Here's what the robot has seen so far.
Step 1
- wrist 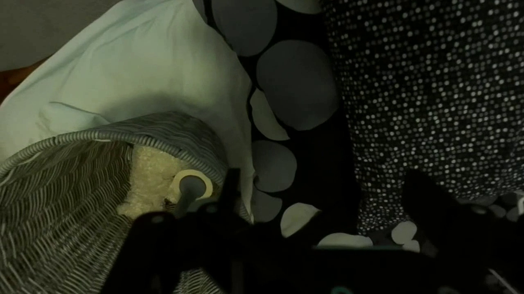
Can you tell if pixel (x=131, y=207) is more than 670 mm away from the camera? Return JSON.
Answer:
{"value": false}
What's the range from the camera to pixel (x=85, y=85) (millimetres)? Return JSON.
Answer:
{"value_mm": 514}
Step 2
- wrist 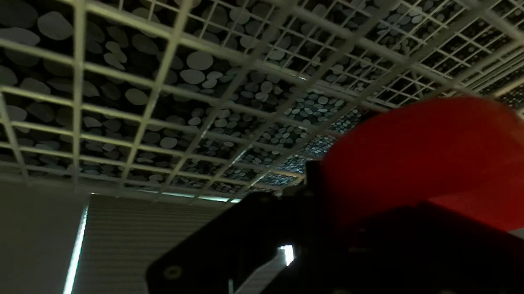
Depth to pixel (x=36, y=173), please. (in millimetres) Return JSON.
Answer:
{"value_mm": 183}
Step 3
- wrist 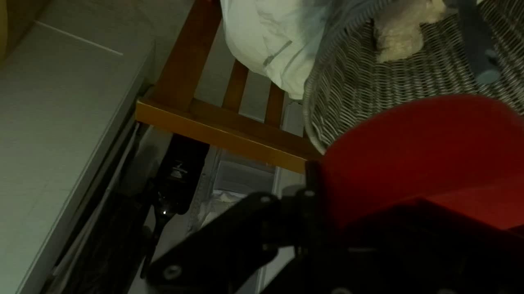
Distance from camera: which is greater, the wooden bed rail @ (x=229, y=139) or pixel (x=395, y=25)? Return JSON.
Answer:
{"value": "wooden bed rail @ (x=229, y=139)"}
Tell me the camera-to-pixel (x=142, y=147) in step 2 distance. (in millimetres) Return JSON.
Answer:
{"value_mm": 159}
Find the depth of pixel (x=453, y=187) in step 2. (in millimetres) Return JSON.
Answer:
{"value_mm": 109}
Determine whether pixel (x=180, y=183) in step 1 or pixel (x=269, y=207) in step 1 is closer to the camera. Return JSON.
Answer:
{"value": "pixel (x=180, y=183) in step 1"}
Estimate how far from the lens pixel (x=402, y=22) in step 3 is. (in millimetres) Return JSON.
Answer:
{"value_mm": 386}
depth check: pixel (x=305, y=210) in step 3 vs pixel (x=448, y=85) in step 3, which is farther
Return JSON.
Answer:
{"value": "pixel (x=448, y=85) in step 3"}
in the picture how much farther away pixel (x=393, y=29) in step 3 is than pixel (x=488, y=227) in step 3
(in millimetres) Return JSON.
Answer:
{"value_mm": 290}
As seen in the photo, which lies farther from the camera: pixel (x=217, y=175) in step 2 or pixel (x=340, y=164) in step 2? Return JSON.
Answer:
{"value": "pixel (x=217, y=175) in step 2"}
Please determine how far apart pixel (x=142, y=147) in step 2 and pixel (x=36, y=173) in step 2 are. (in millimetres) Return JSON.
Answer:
{"value_mm": 79}
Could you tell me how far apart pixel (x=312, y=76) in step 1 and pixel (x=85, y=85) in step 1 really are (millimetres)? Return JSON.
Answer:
{"value_mm": 388}
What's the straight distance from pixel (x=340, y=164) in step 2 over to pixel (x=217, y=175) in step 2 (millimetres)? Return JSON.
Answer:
{"value_mm": 96}
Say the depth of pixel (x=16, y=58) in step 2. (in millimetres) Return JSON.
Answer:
{"value_mm": 105}
